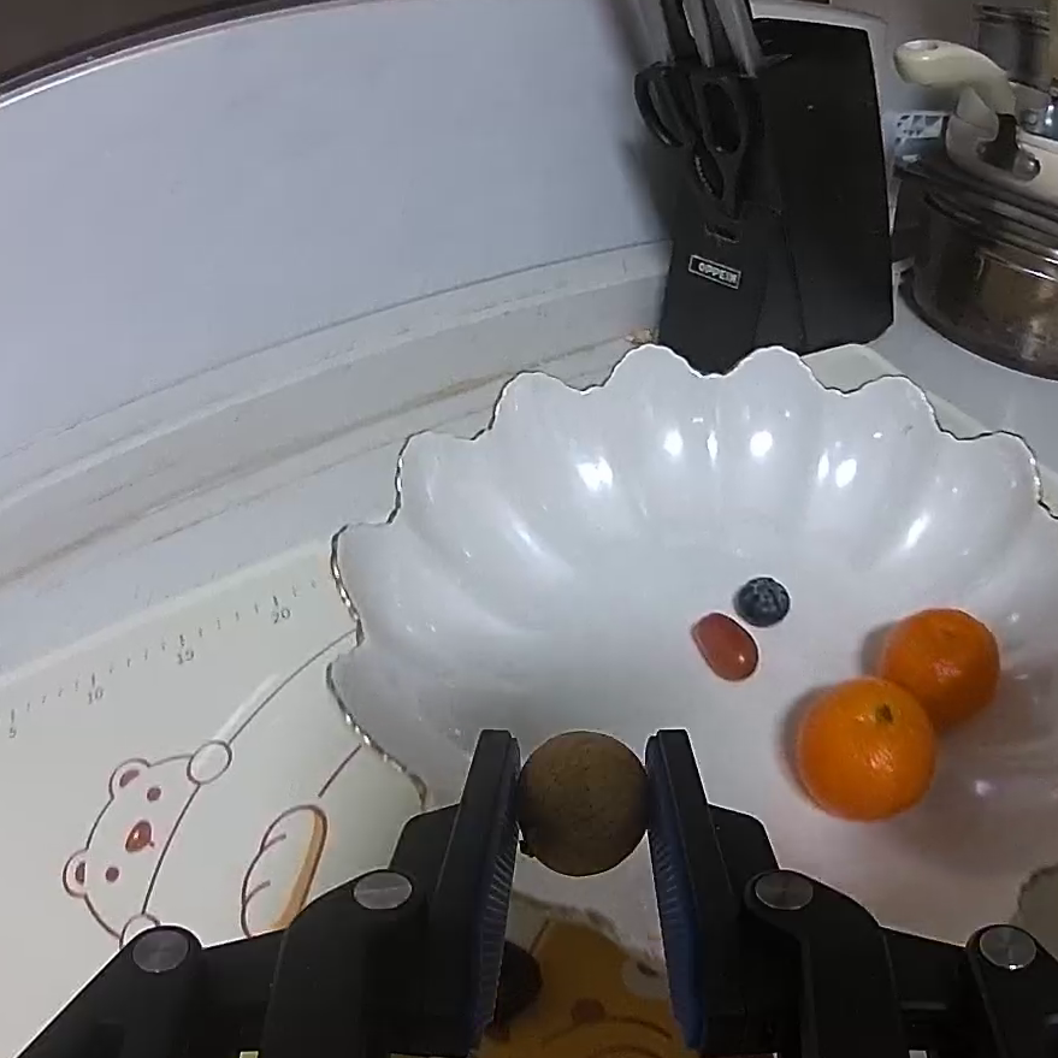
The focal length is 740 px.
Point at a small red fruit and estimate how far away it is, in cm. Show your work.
Position in the image: (726, 648)
Edge pixels: (706, 615), (747, 678)
Apparent size = √((747 − 706)² + (678 − 615)²) = 75 px
True size ≈ 2.9 cm
Distance = focal length × true size / apparent size = 740 × 2.9 / 75 = 28.6 cm
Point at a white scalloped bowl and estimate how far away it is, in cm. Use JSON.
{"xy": [591, 518], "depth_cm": 32.9}
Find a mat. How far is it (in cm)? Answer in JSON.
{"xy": [25, 831], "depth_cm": 22.6}
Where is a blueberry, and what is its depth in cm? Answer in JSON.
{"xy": [762, 600], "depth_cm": 28.9}
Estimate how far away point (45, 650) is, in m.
0.299
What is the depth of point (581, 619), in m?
0.302
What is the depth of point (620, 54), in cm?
38.7
